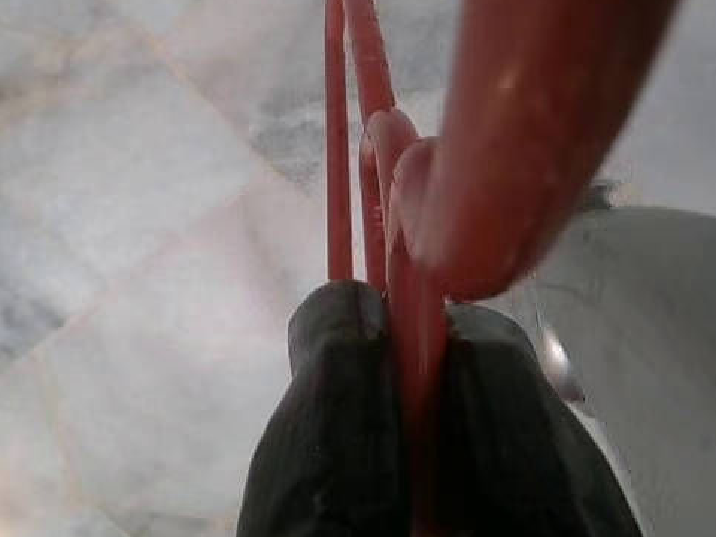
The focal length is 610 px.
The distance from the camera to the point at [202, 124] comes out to 65.9 centimeters.
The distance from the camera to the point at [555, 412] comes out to 6.7 centimeters.
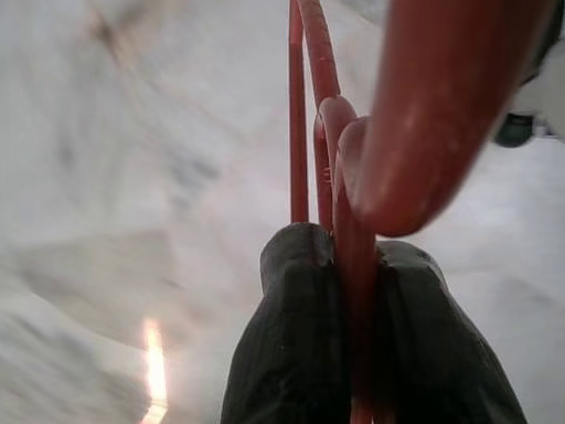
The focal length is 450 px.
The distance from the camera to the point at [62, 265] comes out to 94.1 centimeters.
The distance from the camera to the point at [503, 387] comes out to 6.0 centimeters.
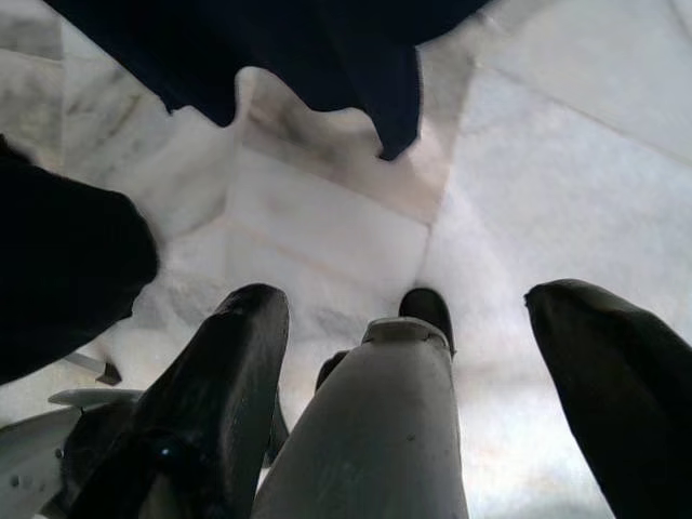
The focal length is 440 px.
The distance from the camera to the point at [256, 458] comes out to 7.8 centimeters.
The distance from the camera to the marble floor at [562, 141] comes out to 58.2 centimeters.
